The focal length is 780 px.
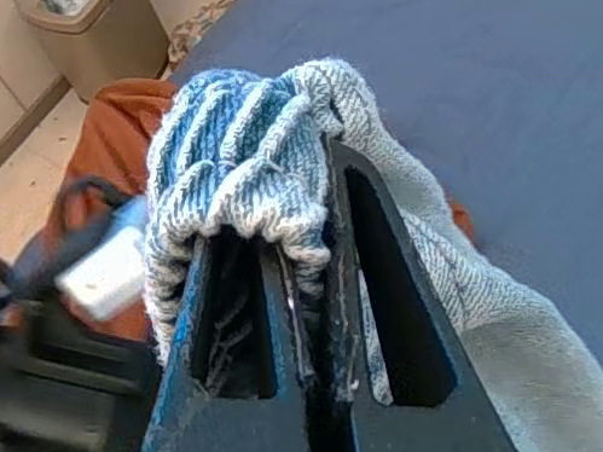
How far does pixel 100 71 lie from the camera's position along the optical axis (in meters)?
1.664

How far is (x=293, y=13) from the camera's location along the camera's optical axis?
98.9 centimetres

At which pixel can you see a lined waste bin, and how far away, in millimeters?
(94, 12), 1550 millimeters

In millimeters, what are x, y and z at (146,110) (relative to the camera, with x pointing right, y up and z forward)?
(-178, 132, 871)

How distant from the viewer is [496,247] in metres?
0.776

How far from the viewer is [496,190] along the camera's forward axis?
80.7 cm

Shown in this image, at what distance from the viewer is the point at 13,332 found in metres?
0.327

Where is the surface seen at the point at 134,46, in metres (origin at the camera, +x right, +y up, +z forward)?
(-0.376, 0.403, 1.700)

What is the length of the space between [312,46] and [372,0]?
0.338 ft

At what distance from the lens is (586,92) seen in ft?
2.813

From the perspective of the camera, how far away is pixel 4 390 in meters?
0.317

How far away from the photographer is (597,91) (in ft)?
2.809
